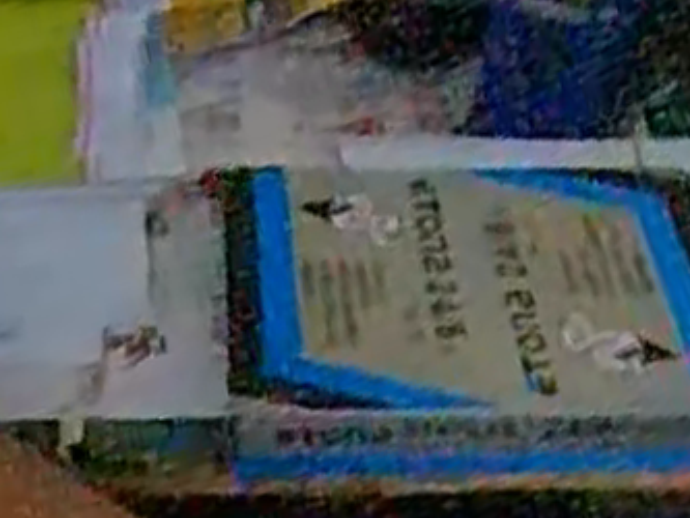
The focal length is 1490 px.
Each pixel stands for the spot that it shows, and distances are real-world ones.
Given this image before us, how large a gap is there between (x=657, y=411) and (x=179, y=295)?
0.194 metres

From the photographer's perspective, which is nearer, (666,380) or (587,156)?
(666,380)

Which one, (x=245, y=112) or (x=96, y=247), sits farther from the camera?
(x=245, y=112)

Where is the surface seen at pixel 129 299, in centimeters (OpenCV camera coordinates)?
(-8.6, 1.6, 59.3)

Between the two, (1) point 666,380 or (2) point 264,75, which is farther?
(2) point 264,75

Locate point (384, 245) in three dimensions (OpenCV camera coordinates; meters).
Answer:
(0.016, -0.005, 0.601)

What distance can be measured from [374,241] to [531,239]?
66 mm

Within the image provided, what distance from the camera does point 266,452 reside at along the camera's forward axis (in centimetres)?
53.0

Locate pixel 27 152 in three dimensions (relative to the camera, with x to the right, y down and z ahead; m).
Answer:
(-0.117, -0.039, 0.544)

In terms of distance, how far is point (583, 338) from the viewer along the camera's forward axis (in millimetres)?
567

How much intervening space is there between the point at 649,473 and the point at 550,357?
59mm

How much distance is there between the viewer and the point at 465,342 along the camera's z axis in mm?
565

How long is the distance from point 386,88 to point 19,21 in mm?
302

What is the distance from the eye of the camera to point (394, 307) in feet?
1.892

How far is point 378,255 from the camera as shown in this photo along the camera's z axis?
0.597m

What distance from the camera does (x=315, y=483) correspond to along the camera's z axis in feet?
1.804

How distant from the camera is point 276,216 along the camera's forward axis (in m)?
0.637

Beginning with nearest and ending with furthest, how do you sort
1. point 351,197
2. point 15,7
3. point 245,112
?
point 15,7
point 351,197
point 245,112

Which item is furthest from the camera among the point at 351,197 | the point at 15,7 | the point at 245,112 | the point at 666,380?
the point at 245,112

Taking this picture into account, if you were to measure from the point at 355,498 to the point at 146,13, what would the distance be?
194 millimetres

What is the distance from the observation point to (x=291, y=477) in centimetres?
54.3

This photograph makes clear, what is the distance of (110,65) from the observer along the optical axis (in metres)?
0.526

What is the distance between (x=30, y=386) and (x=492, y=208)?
20.4 cm
